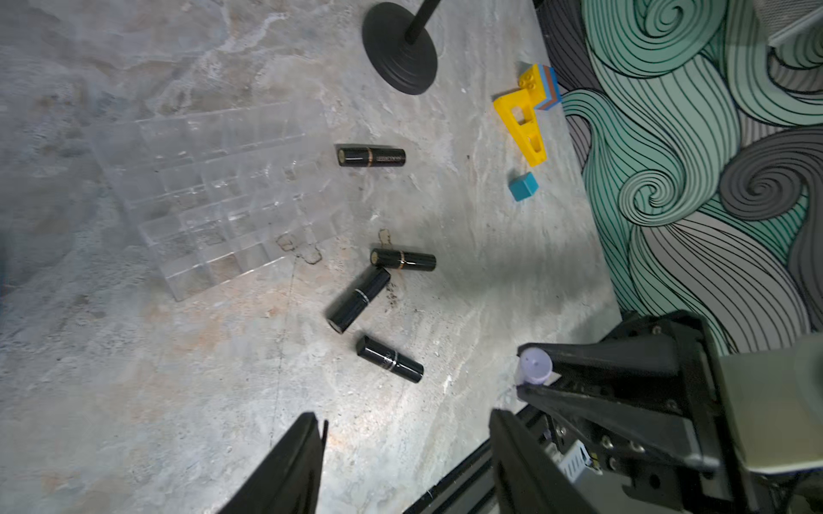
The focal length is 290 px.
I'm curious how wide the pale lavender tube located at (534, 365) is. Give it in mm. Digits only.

21

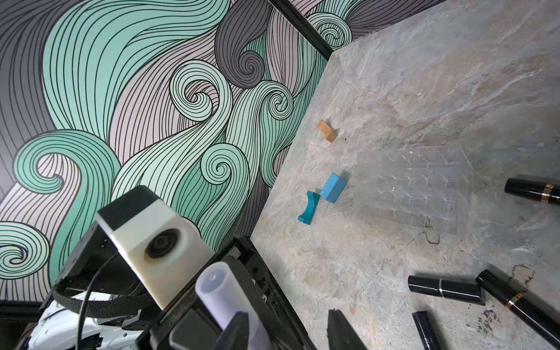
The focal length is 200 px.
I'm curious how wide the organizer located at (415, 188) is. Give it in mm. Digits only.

118

